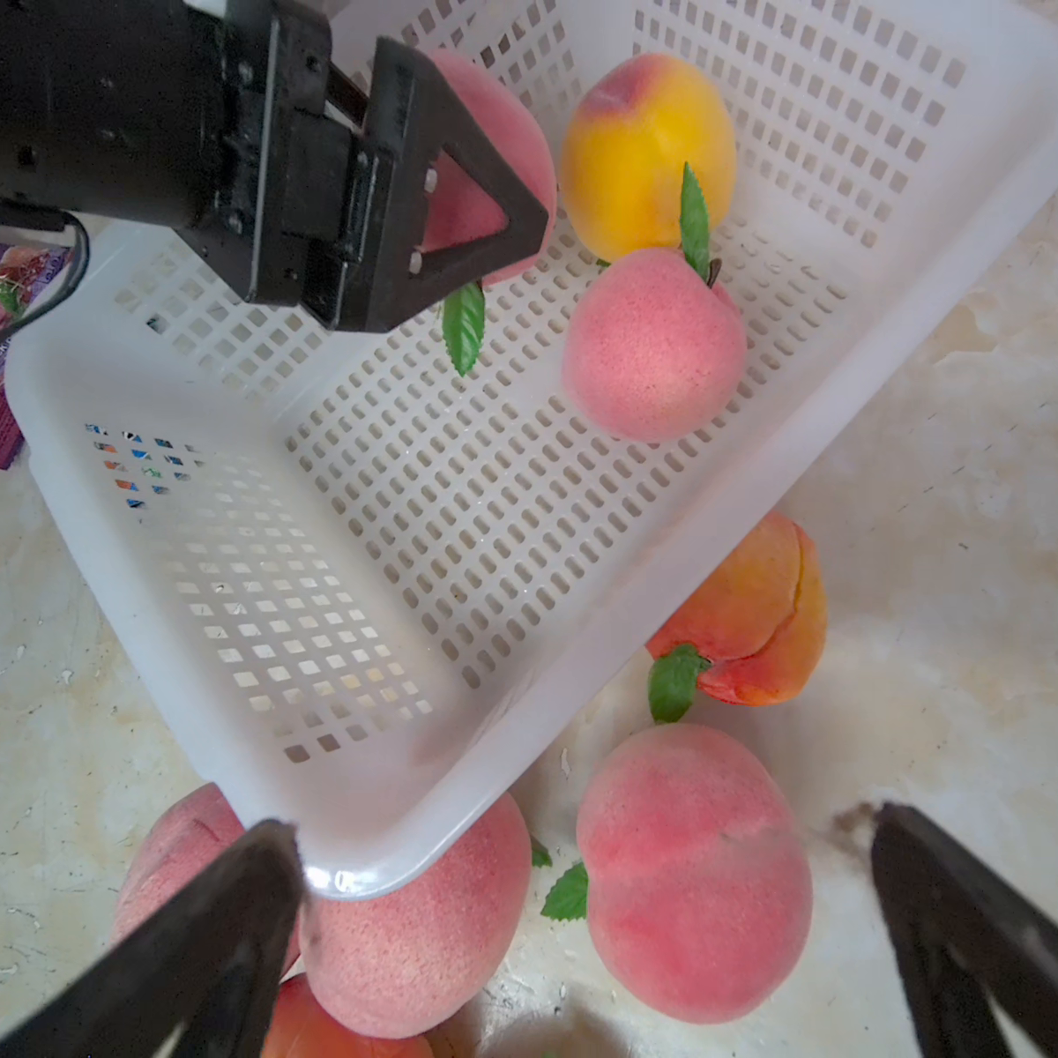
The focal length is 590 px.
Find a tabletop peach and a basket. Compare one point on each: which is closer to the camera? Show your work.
Tabletop peach: at (691, 871), depth ≈ 18.0 cm
Basket: at (60, 385), depth ≈ 23.8 cm
Depths: 18.0 < 23.8
Closer to the camera: tabletop peach
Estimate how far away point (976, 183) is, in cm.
22.2
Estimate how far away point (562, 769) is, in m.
0.26
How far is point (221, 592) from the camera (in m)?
0.22
